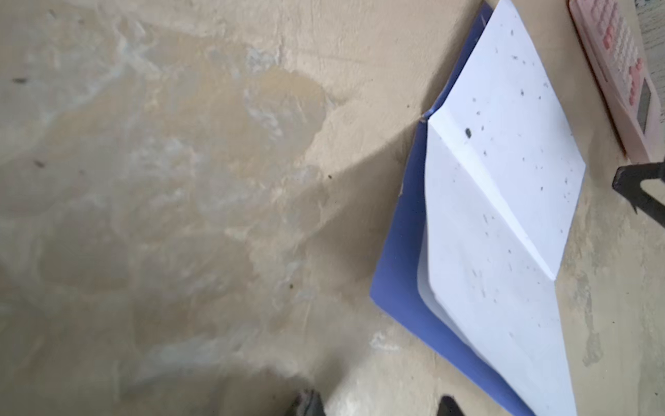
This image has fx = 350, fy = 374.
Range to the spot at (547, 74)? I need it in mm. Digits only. 196
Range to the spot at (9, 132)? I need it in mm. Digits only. 73
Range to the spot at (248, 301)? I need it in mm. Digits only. 91
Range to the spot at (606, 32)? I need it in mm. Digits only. 248
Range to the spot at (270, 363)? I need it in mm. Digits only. 91
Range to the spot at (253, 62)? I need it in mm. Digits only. 98
